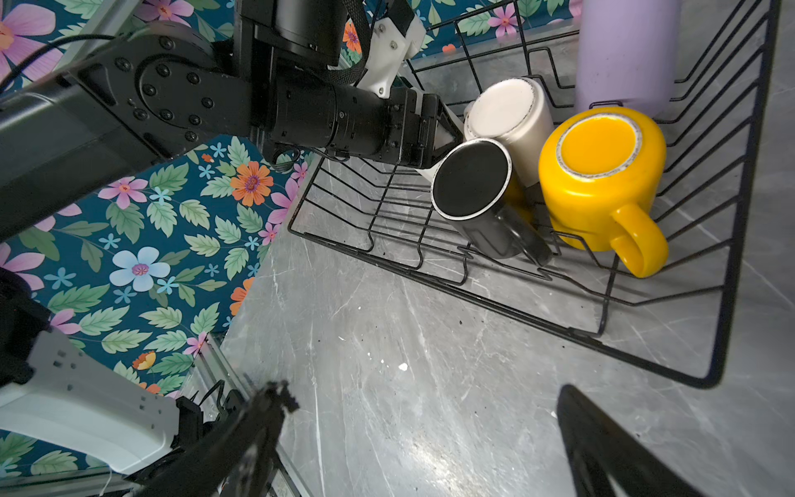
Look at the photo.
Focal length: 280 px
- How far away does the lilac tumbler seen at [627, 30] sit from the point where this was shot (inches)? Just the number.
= 8.6
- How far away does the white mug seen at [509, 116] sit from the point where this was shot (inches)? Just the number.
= 10.6
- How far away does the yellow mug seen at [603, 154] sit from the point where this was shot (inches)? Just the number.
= 7.6
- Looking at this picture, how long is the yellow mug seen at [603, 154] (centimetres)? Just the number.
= 11.1
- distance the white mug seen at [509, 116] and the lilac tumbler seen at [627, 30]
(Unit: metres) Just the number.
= 0.101
